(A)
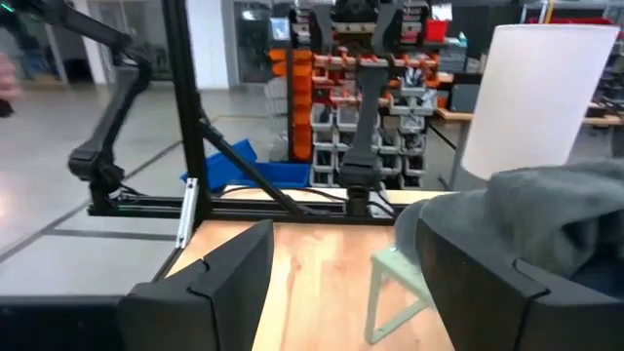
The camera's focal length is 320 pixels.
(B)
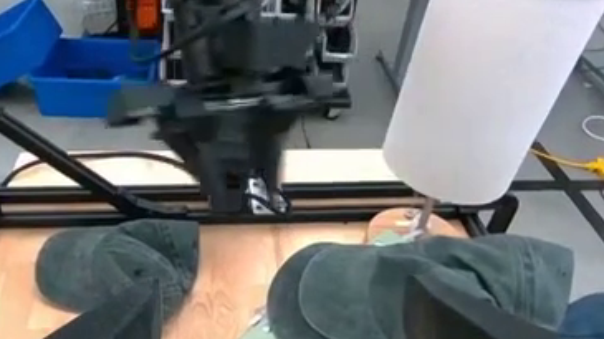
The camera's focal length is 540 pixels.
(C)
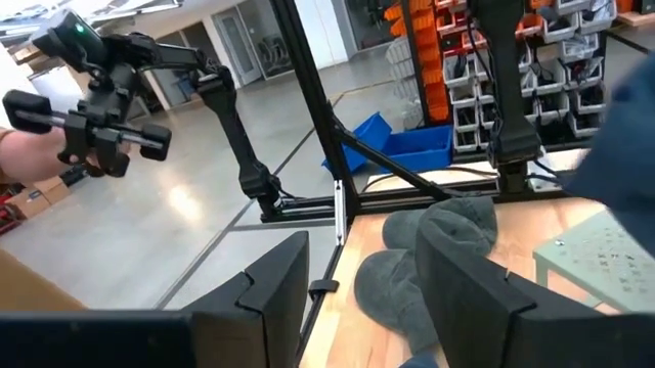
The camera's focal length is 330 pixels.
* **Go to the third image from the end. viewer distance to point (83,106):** 5.4 m.
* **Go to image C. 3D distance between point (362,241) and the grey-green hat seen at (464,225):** 0.2 m.
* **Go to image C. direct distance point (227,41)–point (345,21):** 2.1 m.
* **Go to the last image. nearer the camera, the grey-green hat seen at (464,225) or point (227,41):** The grey-green hat seen at (464,225).
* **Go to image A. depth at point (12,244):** 2.1 m.
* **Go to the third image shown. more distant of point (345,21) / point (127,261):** Point (345,21).
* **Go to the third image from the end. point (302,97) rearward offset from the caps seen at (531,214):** 2.5 m.
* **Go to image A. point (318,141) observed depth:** 2.4 m.
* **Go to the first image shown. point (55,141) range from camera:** 4.0 m.
